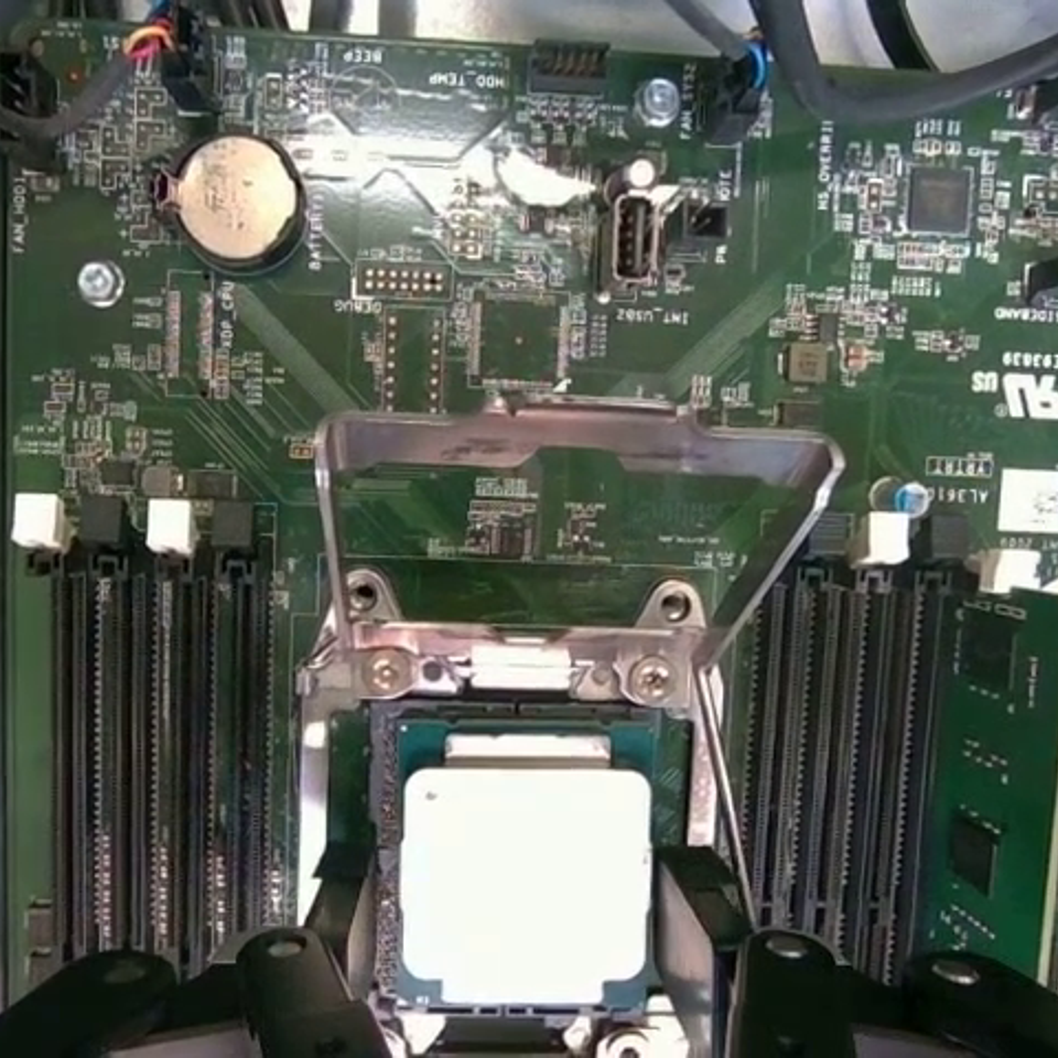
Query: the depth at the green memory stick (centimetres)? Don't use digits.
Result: Fourteen centimetres
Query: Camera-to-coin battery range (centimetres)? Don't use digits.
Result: Fourteen centimetres
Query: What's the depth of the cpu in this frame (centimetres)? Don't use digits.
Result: Fifteen centimetres
